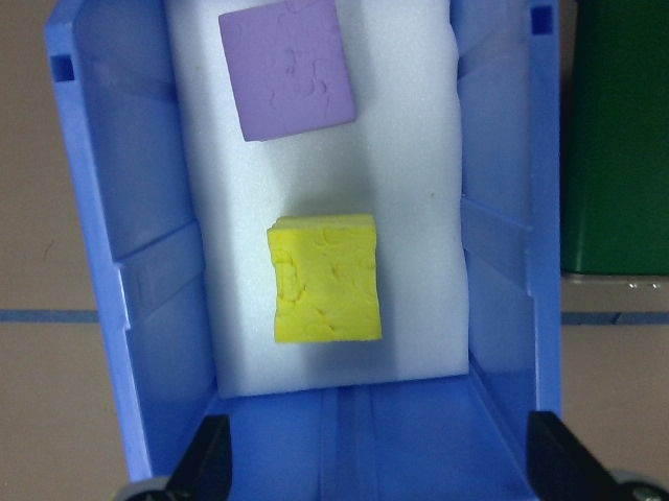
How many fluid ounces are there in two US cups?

16 fluid ounces

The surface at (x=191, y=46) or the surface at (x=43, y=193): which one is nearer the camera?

surface at (x=191, y=46)

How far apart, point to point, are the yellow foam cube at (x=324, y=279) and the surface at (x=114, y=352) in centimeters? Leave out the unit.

10.4

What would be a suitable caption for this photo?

Two colourful blocks rest on a white pad inside a blue plastic bin.

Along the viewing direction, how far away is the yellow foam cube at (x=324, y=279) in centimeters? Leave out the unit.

25.2

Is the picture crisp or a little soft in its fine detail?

It is a little soft and grainy, though the main shapes are still clear.

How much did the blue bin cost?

The photo doesn't show a price, so I can't tell what it cost.

